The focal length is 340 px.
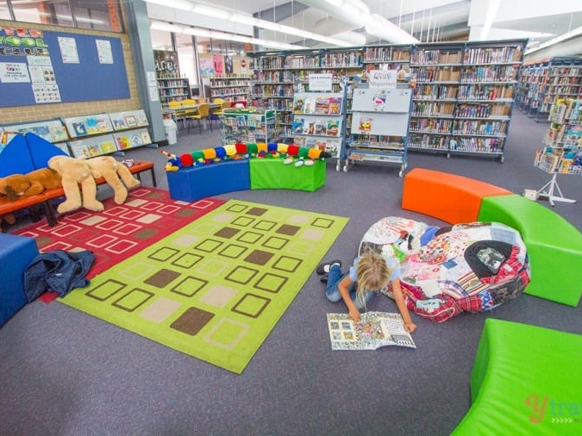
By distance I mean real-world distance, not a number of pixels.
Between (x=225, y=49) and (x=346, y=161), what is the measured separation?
1299 centimetres

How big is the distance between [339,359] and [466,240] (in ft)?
4.87

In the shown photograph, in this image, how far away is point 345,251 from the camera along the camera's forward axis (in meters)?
3.65

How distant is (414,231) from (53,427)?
128 inches

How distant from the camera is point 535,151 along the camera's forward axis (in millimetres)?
8240

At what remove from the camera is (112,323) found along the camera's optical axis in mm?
2589

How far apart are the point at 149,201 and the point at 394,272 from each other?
3941 millimetres

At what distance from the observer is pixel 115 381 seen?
2121mm

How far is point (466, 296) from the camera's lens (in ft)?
8.67

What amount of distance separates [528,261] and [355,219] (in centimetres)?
202

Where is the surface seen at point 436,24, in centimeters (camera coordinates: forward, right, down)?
(1695, 713, -953)

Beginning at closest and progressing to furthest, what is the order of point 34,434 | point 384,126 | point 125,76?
point 34,434, point 384,126, point 125,76

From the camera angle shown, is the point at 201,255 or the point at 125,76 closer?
the point at 201,255

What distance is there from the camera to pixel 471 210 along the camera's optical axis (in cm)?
389

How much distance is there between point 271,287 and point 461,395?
161cm

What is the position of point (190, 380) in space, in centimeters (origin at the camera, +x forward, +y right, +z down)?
(213, -64, 104)

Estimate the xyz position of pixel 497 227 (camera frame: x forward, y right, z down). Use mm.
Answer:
(2902, 1717, 83)

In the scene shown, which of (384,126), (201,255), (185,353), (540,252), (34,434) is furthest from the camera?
(384,126)

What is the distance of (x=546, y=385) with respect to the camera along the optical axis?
1545 millimetres

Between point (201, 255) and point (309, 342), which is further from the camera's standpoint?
point (201, 255)

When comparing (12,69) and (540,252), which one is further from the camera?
(12,69)

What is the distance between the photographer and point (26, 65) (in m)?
6.30

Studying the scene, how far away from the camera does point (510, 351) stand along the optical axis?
172 cm
